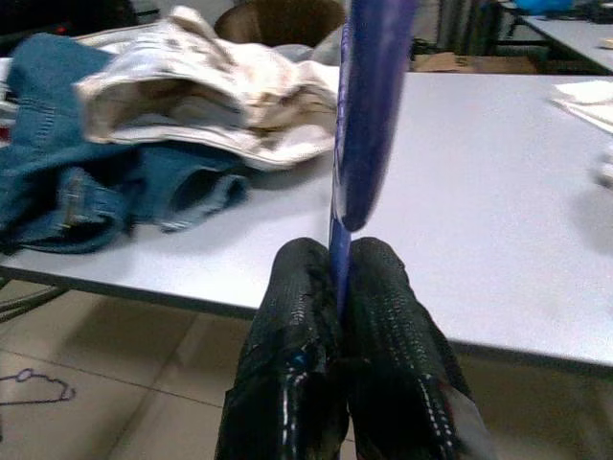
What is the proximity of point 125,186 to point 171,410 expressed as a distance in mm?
760

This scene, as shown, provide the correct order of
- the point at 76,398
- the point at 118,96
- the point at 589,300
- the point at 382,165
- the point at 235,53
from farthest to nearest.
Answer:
the point at 76,398 → the point at 235,53 → the point at 118,96 → the point at 589,300 → the point at 382,165

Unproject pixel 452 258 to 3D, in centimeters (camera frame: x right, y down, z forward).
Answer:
(12.6, 2.7, 33.2)

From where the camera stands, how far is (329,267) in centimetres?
8.0

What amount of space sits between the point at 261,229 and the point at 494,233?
0.216 metres

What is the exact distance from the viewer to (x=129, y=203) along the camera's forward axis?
1.213 ft

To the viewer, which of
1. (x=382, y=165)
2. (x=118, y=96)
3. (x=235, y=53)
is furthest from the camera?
(x=235, y=53)

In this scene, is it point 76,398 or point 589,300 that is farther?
point 76,398

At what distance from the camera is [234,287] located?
0.310 metres

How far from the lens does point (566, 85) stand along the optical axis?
26.49 inches

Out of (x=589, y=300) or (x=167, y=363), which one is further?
(x=167, y=363)

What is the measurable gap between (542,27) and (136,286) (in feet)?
4.547

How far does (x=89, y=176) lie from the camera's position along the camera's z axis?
1.153 ft

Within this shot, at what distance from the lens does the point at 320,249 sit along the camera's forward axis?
0.279 ft

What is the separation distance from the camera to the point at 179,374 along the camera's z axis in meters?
1.026

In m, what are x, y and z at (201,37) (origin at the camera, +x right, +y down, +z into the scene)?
(-0.108, -0.200, 0.416)

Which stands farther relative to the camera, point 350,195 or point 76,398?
point 76,398

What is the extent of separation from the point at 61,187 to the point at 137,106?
11.6 cm

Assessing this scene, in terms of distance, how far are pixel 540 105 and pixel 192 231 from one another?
598 mm

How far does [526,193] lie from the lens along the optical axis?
417 mm

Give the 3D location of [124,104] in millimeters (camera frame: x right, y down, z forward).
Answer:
(-177, -120, 389)

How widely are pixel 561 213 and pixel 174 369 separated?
3.163 feet

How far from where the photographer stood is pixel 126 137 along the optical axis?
385mm
